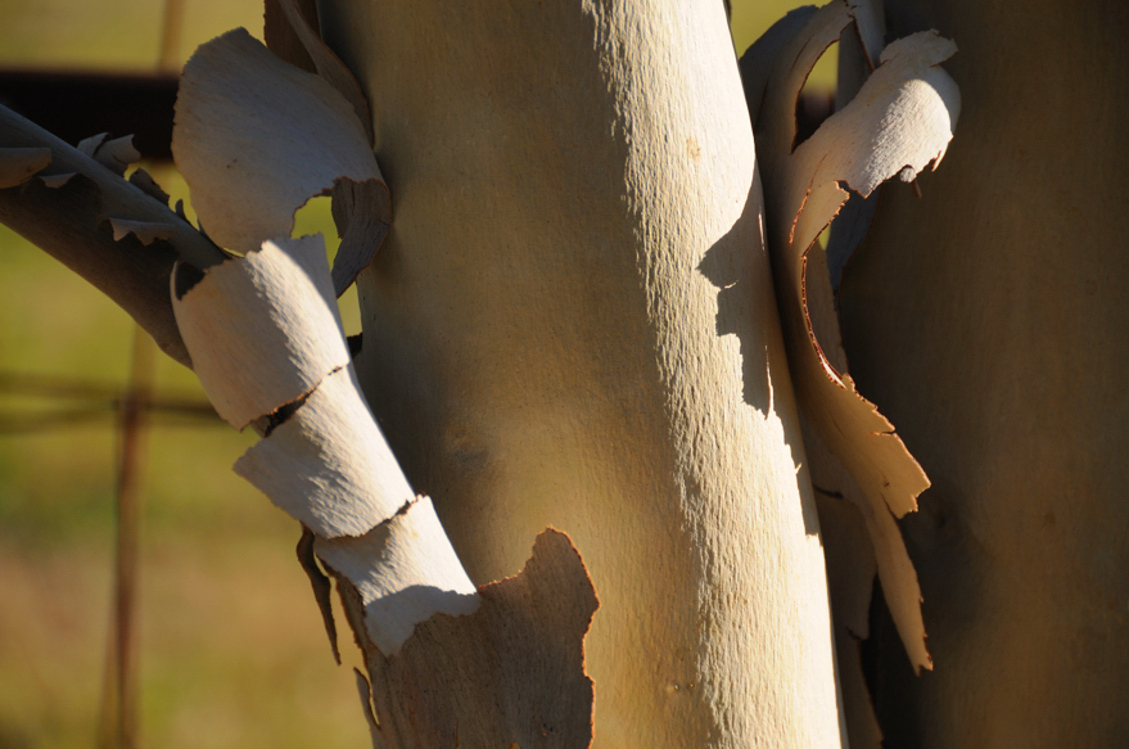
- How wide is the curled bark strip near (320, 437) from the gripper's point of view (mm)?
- 47 millimetres
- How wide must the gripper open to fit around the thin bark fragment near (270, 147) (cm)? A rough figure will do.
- 7 centimetres
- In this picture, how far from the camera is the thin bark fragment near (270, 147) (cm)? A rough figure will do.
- 47 centimetres
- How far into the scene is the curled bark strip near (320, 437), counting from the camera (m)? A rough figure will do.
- 0.44 metres
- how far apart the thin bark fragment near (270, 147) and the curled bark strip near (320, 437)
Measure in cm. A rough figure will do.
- 11 centimetres
